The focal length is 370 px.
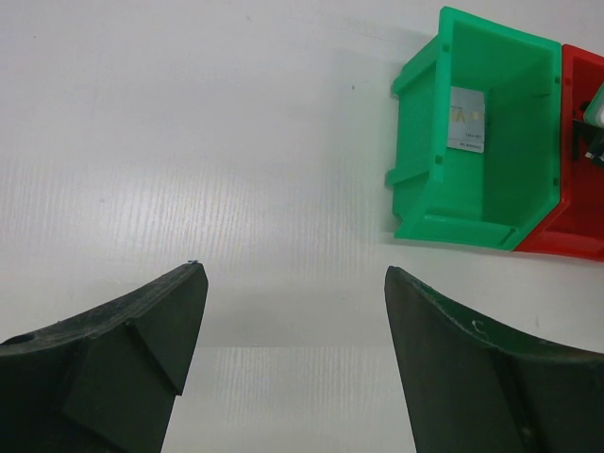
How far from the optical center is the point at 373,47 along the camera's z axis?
0.347m

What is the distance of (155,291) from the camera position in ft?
0.352

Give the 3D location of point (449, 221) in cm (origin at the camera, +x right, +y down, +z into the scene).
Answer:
(11.8, -0.7, 30.2)

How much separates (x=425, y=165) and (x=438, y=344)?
0.674 ft

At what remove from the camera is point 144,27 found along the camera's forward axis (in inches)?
11.57

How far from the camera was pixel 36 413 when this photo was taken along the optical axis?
0.196 feet

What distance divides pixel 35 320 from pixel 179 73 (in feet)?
0.706

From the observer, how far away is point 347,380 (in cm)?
31.6

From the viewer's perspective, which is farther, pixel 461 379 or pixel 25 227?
pixel 25 227

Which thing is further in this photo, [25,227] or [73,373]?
[25,227]

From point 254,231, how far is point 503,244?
220 mm

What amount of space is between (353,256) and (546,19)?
35.6 cm

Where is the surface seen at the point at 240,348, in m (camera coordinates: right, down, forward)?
(-0.053, 0.095, 0.295)

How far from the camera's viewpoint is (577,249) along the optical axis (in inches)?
13.45

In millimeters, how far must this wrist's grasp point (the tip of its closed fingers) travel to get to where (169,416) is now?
67

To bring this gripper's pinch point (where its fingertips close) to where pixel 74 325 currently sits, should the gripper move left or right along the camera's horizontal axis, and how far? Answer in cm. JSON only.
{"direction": "left", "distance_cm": 4.8}

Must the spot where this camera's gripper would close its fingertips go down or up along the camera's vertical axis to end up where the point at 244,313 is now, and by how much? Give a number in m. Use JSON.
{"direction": "down", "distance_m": 0.051}

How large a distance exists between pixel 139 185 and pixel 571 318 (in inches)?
17.37

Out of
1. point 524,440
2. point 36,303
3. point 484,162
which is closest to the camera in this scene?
point 524,440

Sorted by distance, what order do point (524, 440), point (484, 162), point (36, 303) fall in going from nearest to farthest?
point (524, 440)
point (36, 303)
point (484, 162)

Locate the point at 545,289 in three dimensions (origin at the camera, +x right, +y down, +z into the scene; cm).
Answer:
(24.9, 6.1, 38.0)

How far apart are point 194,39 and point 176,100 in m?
0.056

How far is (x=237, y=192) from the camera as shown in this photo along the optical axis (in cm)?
30.3

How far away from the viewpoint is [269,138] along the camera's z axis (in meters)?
0.313

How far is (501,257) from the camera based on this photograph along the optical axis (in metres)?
0.368

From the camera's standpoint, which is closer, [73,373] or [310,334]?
[73,373]

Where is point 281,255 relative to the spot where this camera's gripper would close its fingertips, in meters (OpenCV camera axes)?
(-0.016, 0.005, 0.160)
